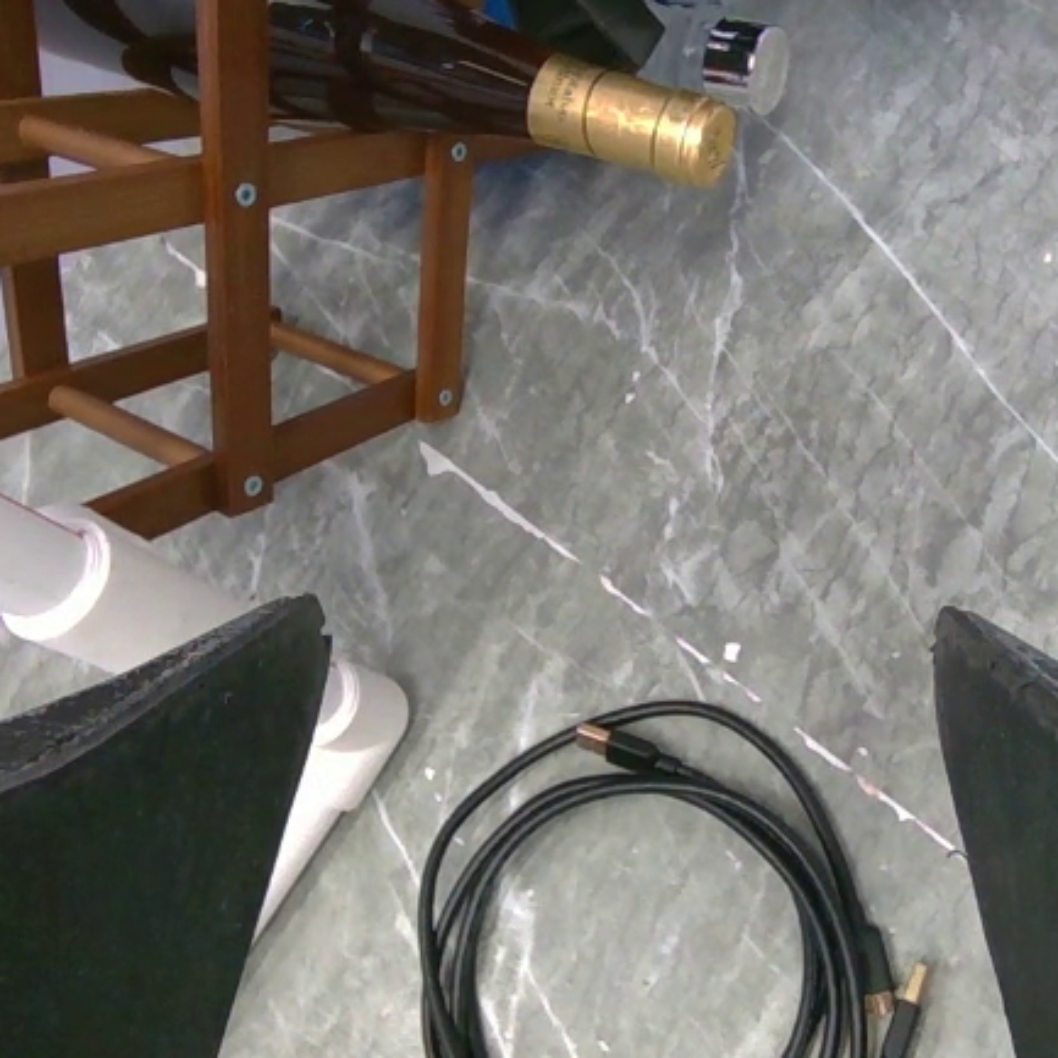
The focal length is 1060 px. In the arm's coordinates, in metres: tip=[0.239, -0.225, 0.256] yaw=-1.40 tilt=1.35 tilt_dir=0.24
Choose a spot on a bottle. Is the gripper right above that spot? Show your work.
Bottle: at (387, 59)
Going straight down, the gripper lands at: (842, 856)
Offset right in the image ≈ -0.122 m
Offset up in the image ≈ 0.243 m
Image right, in the arm's axes = (cos(yaw), sin(yaw)) = (cos(-1.40), sin(-1.40)) = (0.170, -0.985)
Image up, in the arm's axes = (-sin(yaw), cos(yaw)) = (0.985, 0.170)
Move = offset right × image right + offset up × image up = -0.122 × (0.170, -0.985) + 0.243 × (0.985, 0.170) = (0.219, 0.161) m
Target = tip + move = (0.239, -0.225) + (0.219, 0.161) = (0.458, -0.064) m
Length of the move = √(0.219² + 0.161²) = 0.272 m
Lined up (within 0.02 m)? 0.272 ≥ 0.02, so no
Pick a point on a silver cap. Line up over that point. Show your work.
Silver cap: at (746, 45)
Going straight down, the gripper lands at: (842, 856)
Offset right in the image ≈ -0.009 m
Offset up in the image ≈ 0.283 m
Image right, in the arm's axes = (cos(yaw), sin(yaw)) = (cos(-1.40), sin(-1.40)) = (0.170, -0.985)
Image up, in the arm's axes = (-sin(yaw), cos(yaw)) = (0.985, 0.170)
Move = offset right × image right + offset up × image up = -0.009 × (0.170, -0.985) + 0.283 × (0.985, 0.170) = (0.277, 0.057) m
Target = tip + move = (0.239, -0.225) + (0.277, 0.057) = (0.516, -0.168) m
Length of the move = √(0.277² + 0.057²) = 0.283 m
Lined up already (within 0.02 m)? 0.283 ≥ 0.02, so no
